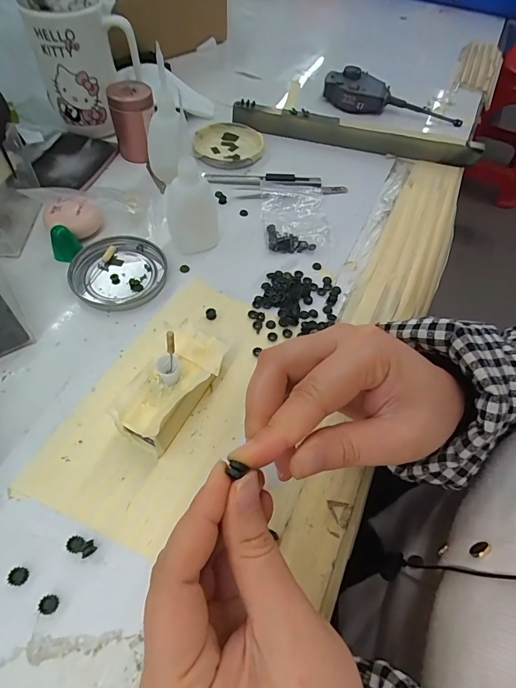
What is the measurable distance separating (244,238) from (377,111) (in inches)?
12.47

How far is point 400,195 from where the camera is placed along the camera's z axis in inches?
16.10

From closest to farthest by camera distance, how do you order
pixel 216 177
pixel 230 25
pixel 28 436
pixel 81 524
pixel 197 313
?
pixel 81 524 → pixel 28 436 → pixel 197 313 → pixel 216 177 → pixel 230 25

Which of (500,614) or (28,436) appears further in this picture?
(28,436)

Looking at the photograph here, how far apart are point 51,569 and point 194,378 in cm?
13.2

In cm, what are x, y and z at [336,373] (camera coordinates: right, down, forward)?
(3.5, 1.3, 16.5)

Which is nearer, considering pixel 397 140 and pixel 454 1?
pixel 397 140

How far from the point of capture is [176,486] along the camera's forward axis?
23.7 cm

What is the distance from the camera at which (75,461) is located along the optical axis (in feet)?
0.79

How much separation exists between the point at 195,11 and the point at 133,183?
14.00 inches

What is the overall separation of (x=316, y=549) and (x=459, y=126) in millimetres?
564

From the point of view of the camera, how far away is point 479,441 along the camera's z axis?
19.0 centimetres

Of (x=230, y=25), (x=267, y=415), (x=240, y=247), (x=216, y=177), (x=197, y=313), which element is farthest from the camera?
(x=230, y=25)

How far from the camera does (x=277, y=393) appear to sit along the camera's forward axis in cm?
17.1

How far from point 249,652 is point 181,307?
0.24 m

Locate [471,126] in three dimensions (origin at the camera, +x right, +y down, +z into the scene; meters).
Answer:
(0.292, -0.298, 0.514)

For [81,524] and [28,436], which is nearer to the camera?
[81,524]

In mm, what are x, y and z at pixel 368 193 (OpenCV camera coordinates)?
(124, -169, 420)

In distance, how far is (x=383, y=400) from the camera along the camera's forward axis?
179 millimetres

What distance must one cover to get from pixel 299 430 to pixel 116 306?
0.705ft

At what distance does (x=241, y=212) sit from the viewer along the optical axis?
0.38 metres

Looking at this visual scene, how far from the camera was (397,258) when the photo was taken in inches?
13.76

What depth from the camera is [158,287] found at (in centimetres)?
32.2
